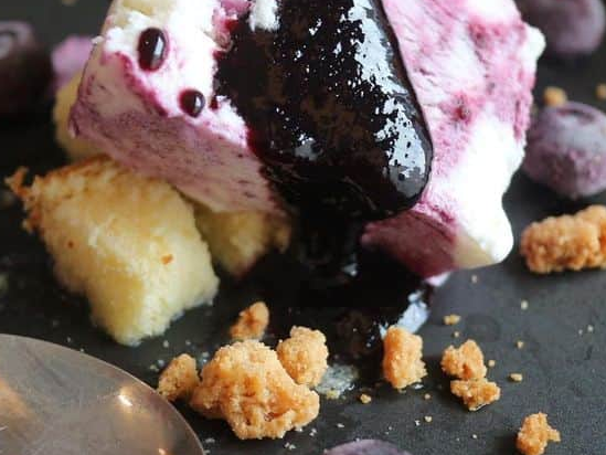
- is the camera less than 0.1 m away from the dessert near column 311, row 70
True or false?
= false
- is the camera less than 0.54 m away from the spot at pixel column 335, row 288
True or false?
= true
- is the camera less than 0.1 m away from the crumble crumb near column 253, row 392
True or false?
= false
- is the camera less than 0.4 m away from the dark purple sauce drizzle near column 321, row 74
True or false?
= true
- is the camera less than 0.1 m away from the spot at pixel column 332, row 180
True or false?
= false
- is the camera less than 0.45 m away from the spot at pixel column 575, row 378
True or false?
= true
